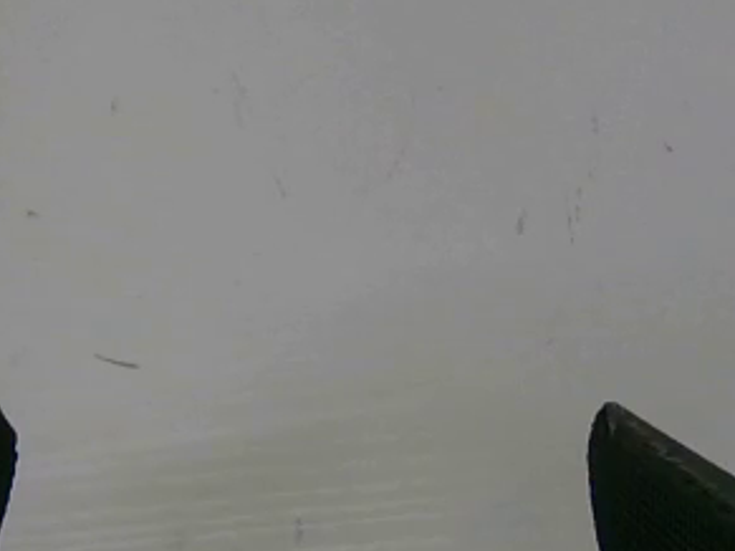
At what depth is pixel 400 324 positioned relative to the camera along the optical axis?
10.10 inches

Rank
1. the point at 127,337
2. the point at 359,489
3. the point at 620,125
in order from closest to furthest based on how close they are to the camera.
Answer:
the point at 359,489 → the point at 127,337 → the point at 620,125

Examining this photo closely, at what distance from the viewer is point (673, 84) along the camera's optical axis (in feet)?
0.963

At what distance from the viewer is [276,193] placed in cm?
27.9

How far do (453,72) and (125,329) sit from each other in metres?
0.123

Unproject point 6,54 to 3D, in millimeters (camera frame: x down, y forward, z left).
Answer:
(-70, 312, 114)

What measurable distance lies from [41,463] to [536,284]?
0.438 ft

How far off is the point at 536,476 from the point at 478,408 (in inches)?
0.85

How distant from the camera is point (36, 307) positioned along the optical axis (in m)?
0.263

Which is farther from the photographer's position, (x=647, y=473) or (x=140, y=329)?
(x=140, y=329)

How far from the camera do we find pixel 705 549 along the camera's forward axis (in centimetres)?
10.0

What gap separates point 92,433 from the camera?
9.59 inches

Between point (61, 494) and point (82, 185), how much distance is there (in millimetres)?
92

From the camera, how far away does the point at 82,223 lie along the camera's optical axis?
0.907ft

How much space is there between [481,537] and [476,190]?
3.82 inches

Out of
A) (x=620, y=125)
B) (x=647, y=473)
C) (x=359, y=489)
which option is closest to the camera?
(x=647, y=473)

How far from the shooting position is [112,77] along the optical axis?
30.5 centimetres

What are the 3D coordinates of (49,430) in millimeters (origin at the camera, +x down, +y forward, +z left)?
(39, 245, 80)

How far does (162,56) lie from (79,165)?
46 millimetres

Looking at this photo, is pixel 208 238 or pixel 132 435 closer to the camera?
pixel 132 435

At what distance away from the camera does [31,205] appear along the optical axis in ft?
0.919

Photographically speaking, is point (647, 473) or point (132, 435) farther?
point (132, 435)

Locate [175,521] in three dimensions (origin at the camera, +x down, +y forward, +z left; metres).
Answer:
(0.058, 0.231, 0.045)
